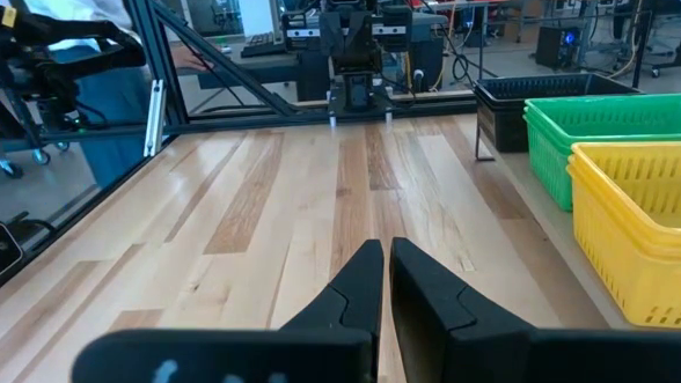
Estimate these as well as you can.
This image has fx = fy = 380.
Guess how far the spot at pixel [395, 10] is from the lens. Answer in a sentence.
Along the camera's viewing axis, the spot at pixel [395, 10] is 21.6 inches out.
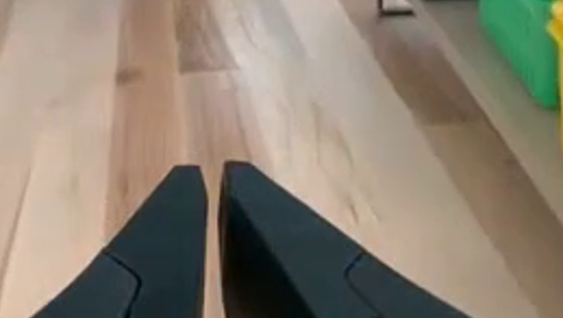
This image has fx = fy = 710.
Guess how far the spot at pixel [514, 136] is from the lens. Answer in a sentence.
Along the camera's viewing axis, the spot at pixel [514, 136] is 13.1 inches out.
